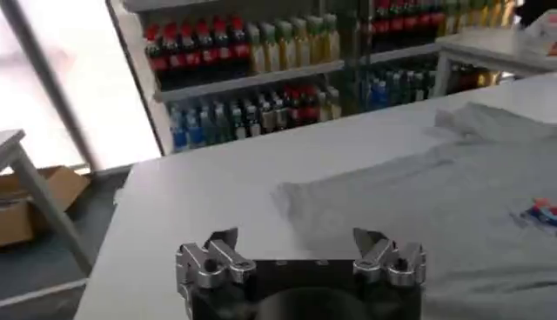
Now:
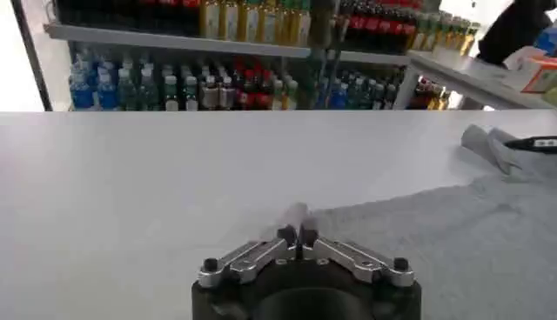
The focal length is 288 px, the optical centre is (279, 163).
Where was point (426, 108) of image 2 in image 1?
[473, 85]
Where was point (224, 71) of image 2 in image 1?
[276, 95]
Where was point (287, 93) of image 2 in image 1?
[331, 101]
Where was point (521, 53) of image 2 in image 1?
[543, 19]
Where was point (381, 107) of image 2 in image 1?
[425, 94]
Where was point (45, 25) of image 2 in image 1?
[153, 96]
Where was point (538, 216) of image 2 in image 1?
[470, 165]
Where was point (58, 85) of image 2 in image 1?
[163, 133]
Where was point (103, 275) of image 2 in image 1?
[221, 214]
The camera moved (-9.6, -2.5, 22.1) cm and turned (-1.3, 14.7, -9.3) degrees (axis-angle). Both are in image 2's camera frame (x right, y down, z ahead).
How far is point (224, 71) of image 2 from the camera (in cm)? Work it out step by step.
Same point in image 1: (276, 95)
Lens distortion: small
With the camera's turn undone = (276, 95) rotated by (1.3, -14.7, 9.3) degrees = (213, 80)
Disparity in x = 213 - 224 = -11 px
Pixels from centre = 213 - 279 = -66 px
Depth = (focal length * move right - pixels from centre * move ahead) / disparity = (288 * (-9.6) - (-66) * 22.1) / (-11) = (-2764.8 - (-1458.6)) / (-11) = -1306.2 / (-11) = 118.7 cm
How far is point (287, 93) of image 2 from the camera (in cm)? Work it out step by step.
Same point in image 1: (331, 101)
Lens distortion: small
With the camera's turn undone = (331, 101) rotated by (1.3, -14.7, 9.3) degrees = (267, 98)
Disparity in x = 267 - 287 = -20 px
Pixels from centre = 267 - 279 = -12 px
Depth = (focal length * move right - pixels from centre * move ahead) / disparity = (288 * (-9.6) - (-12) * 22.1) / (-20) = (-2764.8 - (-265.2)) / (-20) = -2499.6 / (-20) = 125.0 cm
